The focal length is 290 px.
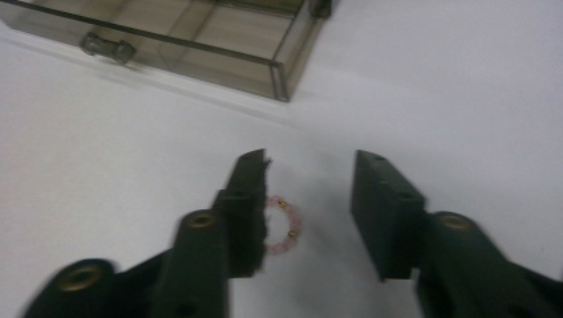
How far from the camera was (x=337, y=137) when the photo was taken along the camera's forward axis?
5.91 inches

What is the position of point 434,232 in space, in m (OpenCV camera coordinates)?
(0.035, 0.017, 0.065)

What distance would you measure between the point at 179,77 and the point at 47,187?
95mm

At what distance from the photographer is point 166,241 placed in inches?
5.29

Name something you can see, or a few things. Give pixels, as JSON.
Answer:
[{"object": "little pink bead ring", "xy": [283, 224]}]

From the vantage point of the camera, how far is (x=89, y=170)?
0.16m

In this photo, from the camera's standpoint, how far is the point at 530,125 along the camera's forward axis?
5.60 inches

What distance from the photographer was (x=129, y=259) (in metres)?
0.13

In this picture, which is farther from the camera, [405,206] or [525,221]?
[525,221]

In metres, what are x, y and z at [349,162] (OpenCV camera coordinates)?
(0.034, 0.002, 0.143)

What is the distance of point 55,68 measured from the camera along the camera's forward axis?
0.638 ft

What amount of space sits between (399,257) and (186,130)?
0.418ft

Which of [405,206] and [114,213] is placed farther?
[114,213]

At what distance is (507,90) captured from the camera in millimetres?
152

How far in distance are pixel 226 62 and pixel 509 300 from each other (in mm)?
143

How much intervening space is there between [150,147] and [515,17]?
22.9 cm

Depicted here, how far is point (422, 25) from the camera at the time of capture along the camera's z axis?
0.586ft
